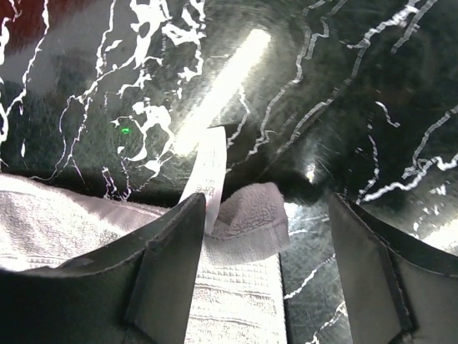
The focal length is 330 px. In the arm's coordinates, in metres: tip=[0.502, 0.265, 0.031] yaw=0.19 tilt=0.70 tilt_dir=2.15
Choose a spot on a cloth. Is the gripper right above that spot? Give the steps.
Cloth: pixel (51, 225)
Spot straight below the gripper: (270, 195)
Offset right in the image ≈ -0.170 m
Offset up in the image ≈ -0.045 m
Image right, in the arm's axes = (cos(yaw), sin(yaw)) = (cos(0.19), sin(0.19)) = (0.982, 0.189)
Image up, in the arm's axes = (-sin(yaw), cos(yaw)) = (-0.189, 0.982)
Move = offset right · image right + offset up · image up = -0.170 · (0.982, 0.189) + (-0.045) · (-0.189, 0.982) = (-0.158, -0.076) m
Goal = tip + move = (0.502, 0.265) + (-0.158, -0.076) = (0.344, 0.189) m
Distance to move = √((-0.158)² + (-0.076)²) = 0.175 m
Lined up (within 0.02 m)? 0.175 ≥ 0.02, so no
